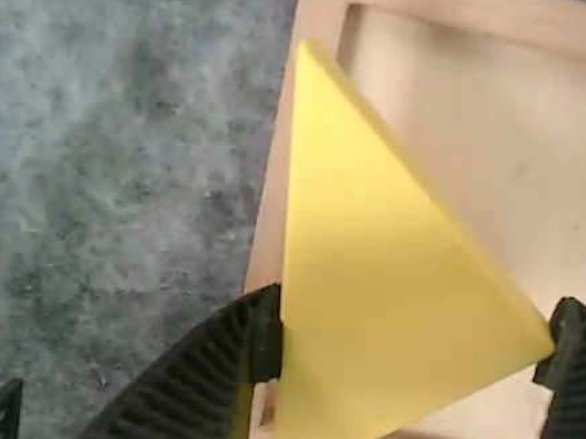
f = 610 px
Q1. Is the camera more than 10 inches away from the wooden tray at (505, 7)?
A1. No.

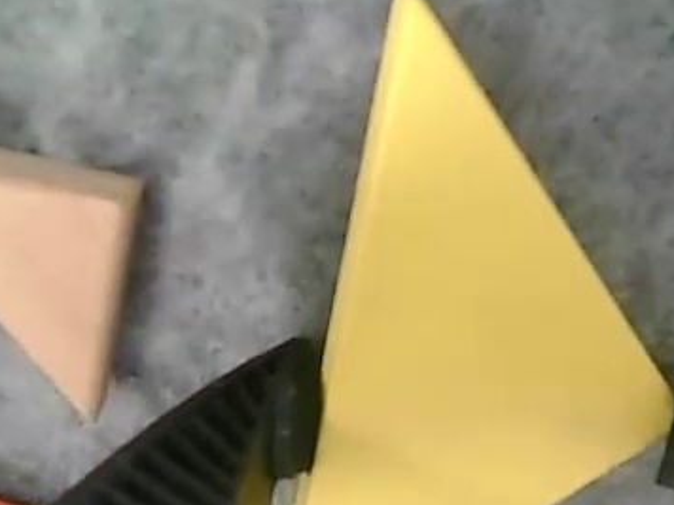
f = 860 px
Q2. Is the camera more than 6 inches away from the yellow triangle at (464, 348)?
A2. No.

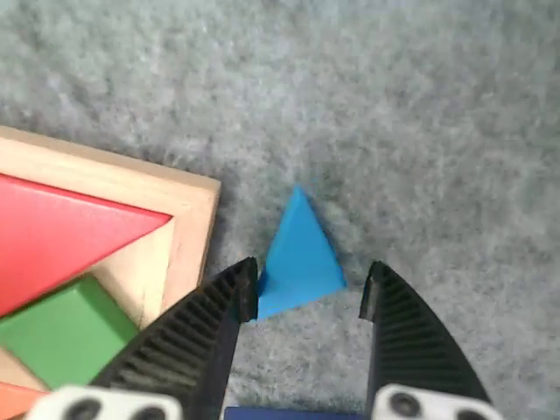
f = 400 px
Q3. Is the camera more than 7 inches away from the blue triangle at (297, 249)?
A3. No.

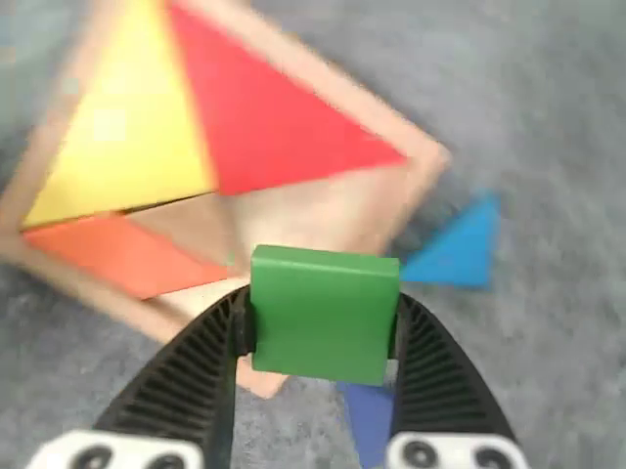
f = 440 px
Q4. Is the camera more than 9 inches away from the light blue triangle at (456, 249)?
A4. No.

